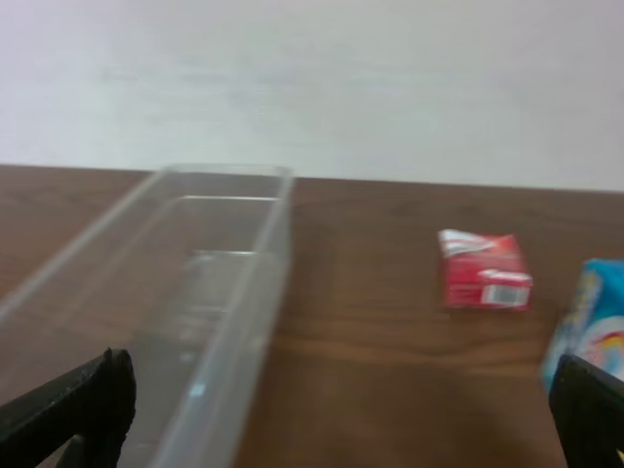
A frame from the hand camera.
Say the depth of the spot at pixel <316, 300>. (Unit: mm)
386 mm

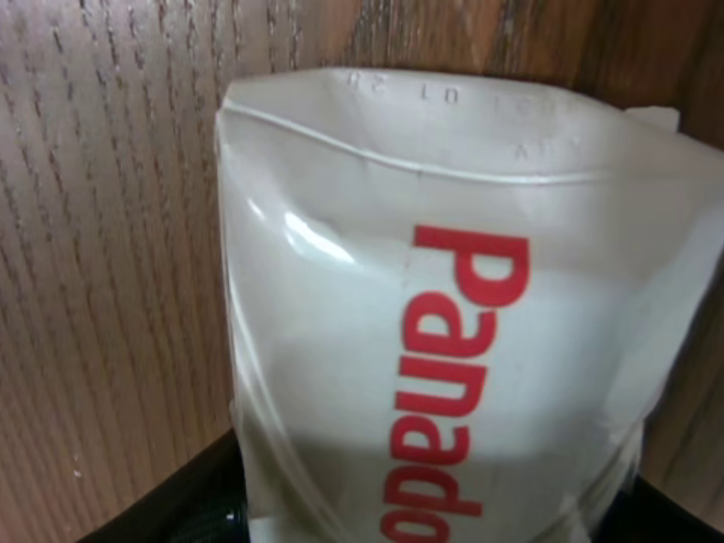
Say the depth of the spot at pixel <24, 400>. (Unit: mm)
104 mm

